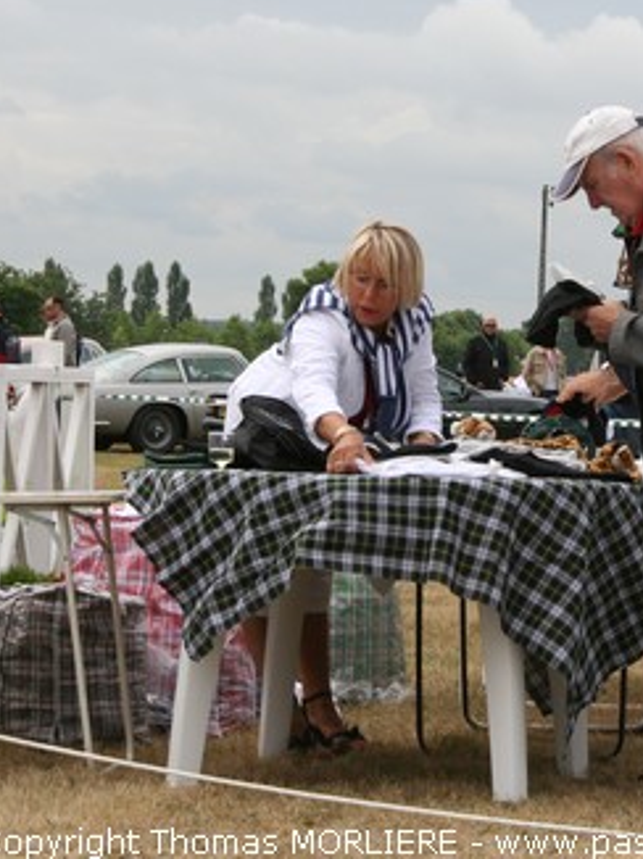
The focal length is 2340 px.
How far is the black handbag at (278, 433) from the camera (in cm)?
638.1
